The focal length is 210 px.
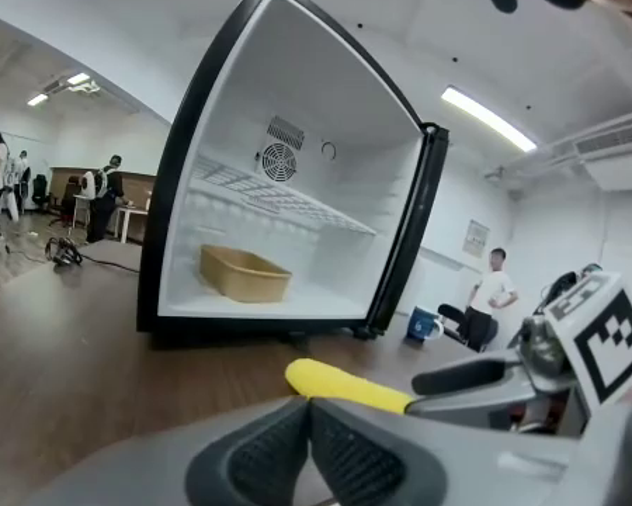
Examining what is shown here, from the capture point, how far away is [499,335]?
2569 mm

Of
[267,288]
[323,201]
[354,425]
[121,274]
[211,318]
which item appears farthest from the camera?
[323,201]

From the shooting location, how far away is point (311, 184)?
534 mm

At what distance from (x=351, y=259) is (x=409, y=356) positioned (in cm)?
26.0

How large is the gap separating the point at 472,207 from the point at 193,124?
4.330 metres

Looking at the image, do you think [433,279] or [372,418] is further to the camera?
[433,279]

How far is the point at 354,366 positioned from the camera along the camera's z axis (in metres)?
0.314

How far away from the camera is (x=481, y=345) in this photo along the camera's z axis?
2.197m

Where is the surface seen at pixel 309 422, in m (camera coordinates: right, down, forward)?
(-0.002, 0.084, 0.085)

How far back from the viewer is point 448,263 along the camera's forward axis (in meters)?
3.365

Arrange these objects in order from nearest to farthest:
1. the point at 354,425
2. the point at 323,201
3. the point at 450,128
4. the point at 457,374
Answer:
1. the point at 354,425
2. the point at 457,374
3. the point at 323,201
4. the point at 450,128

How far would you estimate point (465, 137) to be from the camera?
9.661 ft

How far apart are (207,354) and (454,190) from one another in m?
4.225

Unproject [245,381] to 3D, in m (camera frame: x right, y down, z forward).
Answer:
(-0.079, 0.142, 0.201)

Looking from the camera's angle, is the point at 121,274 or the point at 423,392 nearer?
the point at 423,392

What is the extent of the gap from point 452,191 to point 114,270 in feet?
13.993

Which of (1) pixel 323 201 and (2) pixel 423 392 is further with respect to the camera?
(1) pixel 323 201

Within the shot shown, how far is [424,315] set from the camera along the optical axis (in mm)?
552

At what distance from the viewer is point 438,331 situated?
0.531 meters

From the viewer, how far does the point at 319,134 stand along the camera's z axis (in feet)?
1.702

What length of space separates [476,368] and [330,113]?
1.735 feet

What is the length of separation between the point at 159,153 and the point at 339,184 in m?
4.305

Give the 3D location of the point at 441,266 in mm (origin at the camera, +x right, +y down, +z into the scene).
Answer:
(2149, 170, 3374)
